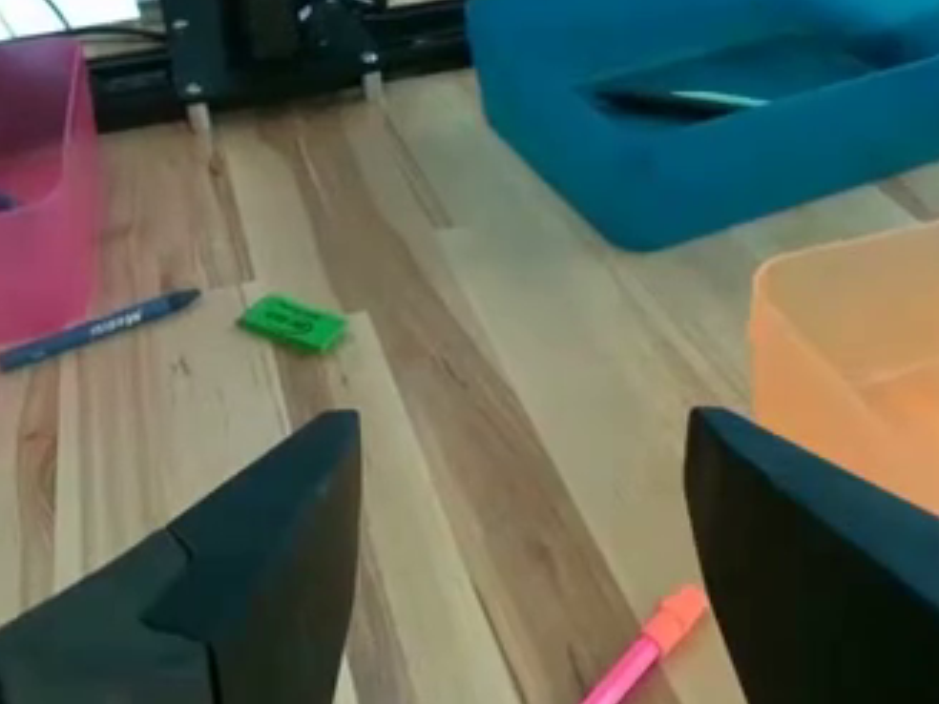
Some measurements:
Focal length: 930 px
To slide the green eraser @ [304, 327] away from the centre of the photo, which side of it should you push on, left or right? Answer: Right
In a left-right mirrored copy of the photo, which side of the green eraser @ [304, 327] is the pink pencil @ [674, 616] on, right or left? Answer: Left
